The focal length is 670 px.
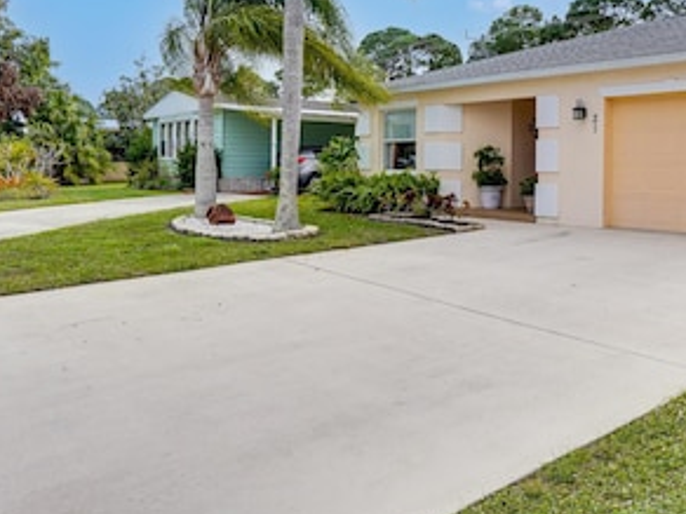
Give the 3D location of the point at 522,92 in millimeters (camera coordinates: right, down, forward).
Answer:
(3376, -3086, 11921)

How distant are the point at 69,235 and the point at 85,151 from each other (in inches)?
585

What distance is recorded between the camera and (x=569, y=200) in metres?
11.1

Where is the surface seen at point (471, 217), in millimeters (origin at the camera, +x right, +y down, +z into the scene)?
(2553, -806, 12898)

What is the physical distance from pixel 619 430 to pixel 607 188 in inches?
329

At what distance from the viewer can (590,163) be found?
10763 millimetres

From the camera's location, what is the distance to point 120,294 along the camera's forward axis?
6820mm

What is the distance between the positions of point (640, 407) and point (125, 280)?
5557mm

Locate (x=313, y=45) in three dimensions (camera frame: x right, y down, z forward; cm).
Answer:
(-43, -350, 1095)

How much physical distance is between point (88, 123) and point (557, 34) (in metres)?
22.2

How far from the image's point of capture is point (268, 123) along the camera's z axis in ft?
64.8

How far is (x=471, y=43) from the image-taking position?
3864cm

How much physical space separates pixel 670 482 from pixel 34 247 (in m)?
8.87

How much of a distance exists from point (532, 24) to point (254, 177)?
2132 centimetres

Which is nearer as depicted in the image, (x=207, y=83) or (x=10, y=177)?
(x=207, y=83)

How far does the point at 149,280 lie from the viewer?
7.49 meters

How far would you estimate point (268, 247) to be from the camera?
30.5ft

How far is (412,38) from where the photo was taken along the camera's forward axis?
42607 mm

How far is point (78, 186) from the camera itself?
23.8 m
